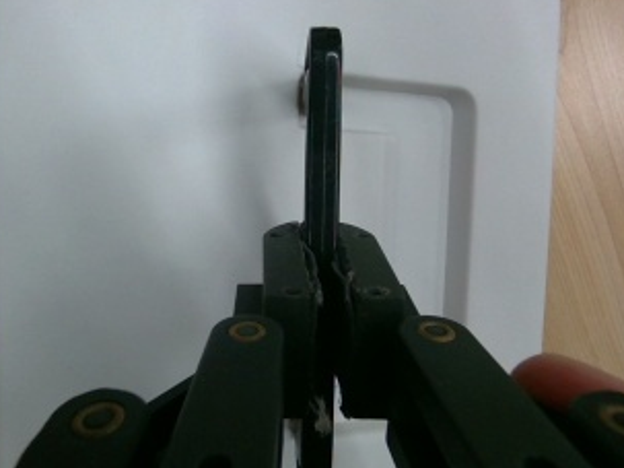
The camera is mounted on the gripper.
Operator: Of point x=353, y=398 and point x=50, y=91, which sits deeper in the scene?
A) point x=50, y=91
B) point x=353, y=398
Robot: A) point x=50, y=91
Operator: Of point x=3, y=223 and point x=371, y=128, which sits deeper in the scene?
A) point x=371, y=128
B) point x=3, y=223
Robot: A) point x=371, y=128
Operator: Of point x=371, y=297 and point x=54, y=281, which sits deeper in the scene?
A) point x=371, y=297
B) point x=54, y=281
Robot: B) point x=54, y=281
